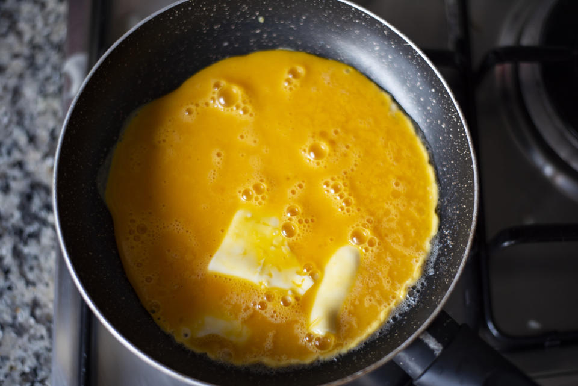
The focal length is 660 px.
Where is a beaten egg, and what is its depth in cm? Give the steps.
Pixel: (271, 209)
Edges: (114, 223), (437, 192)
Size in pixels = √((437 - 114)² + (223 - 192)²) = 324 px
Physical size ≈ 16.3 cm
Distance from the camera = focal length · physical size / size in pixels = 660 · 16.3 / 324 = 33.2 cm
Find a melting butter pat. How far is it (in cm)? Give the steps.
Pixel: (259, 254)
Edges: (226, 233), (309, 286)
Size in pixels = √((309 - 226)² + (286 - 233)²) = 98 px
Physical size ≈ 4.8 cm
Distance from the camera = focal length · physical size / size in pixels = 660 · 4.8 / 98 = 32.3 cm
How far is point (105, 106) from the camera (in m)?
0.335
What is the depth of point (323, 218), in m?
0.333
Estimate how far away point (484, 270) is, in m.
0.320
